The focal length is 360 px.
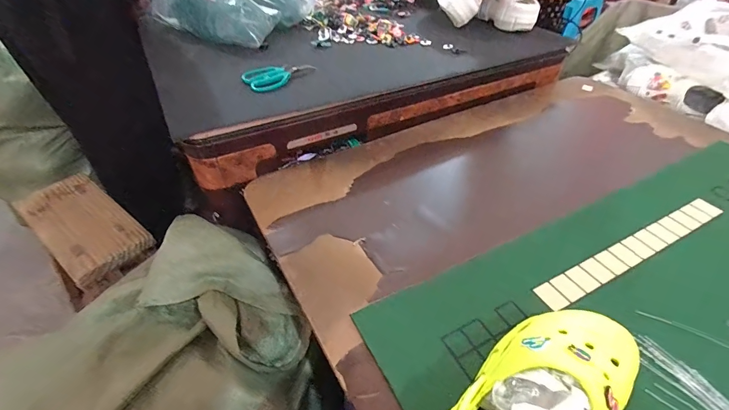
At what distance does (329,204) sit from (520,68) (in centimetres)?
60.9

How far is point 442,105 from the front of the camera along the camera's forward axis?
2.719 feet

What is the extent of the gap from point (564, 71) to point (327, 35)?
3.204 ft

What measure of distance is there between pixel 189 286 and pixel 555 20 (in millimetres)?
1442

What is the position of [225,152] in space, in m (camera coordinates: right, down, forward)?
(-0.237, -0.090, 0.622)

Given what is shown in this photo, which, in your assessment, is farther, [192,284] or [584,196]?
[584,196]

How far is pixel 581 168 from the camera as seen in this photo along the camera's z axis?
73.3cm

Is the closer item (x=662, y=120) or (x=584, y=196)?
(x=584, y=196)

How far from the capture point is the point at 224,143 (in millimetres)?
613

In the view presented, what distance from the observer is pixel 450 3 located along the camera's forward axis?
92.0 cm

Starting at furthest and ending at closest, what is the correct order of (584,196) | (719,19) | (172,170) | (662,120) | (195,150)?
1. (172,170)
2. (719,19)
3. (662,120)
4. (584,196)
5. (195,150)

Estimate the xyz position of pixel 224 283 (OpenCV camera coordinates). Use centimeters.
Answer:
(-23.7, 13.3, 61.6)

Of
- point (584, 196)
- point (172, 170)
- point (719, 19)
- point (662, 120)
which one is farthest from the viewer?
point (172, 170)

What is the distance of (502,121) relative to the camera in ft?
2.725

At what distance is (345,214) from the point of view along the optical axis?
23.87 inches

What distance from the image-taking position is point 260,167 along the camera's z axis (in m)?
0.675

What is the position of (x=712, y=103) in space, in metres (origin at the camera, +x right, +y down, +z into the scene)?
(0.830, -0.241, 0.869)

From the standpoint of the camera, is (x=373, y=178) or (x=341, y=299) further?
(x=373, y=178)

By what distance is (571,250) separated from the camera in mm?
539

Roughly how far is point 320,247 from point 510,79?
2.175ft

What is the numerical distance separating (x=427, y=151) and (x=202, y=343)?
527mm

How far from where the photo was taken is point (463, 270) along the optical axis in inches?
21.65

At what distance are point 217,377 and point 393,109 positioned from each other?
0.575m
